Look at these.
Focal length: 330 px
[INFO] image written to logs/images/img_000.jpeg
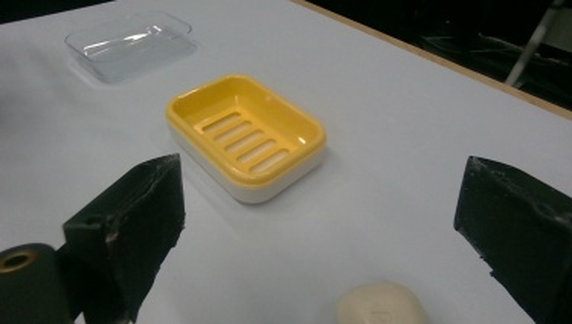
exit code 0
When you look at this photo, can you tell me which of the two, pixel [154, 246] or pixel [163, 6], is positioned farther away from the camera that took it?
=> pixel [163, 6]
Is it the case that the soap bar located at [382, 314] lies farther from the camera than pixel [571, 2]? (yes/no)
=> no
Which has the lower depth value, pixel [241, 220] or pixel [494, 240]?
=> pixel [494, 240]
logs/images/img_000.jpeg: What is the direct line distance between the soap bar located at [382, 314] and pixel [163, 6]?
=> approximately 21.7 inches
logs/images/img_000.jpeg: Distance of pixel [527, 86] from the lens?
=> approximately 64.0 inches
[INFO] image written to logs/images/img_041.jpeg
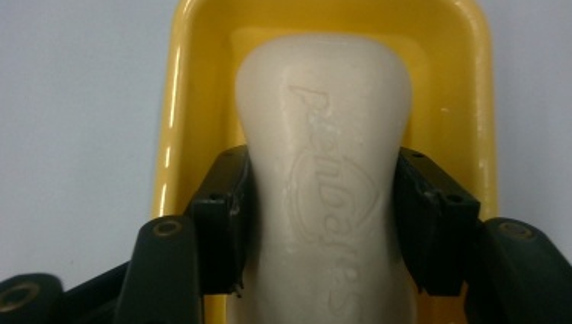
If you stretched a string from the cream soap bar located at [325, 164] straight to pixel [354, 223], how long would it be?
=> approximately 0.5 inches
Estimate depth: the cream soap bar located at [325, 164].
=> approximately 2.8 inches
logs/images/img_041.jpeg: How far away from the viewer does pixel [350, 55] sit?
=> approximately 2.9 inches
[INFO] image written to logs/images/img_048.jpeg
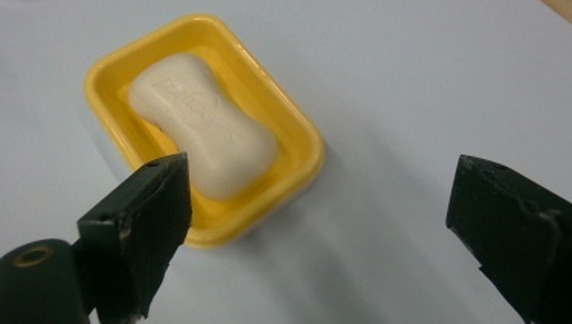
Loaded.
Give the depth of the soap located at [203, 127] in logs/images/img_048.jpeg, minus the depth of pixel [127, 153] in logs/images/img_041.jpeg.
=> 1.9 inches
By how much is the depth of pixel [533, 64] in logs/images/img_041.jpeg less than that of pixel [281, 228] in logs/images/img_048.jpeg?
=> 2.7 inches
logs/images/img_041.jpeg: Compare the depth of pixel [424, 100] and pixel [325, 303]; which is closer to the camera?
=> pixel [325, 303]
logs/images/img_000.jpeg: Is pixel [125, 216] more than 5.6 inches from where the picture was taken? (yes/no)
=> no
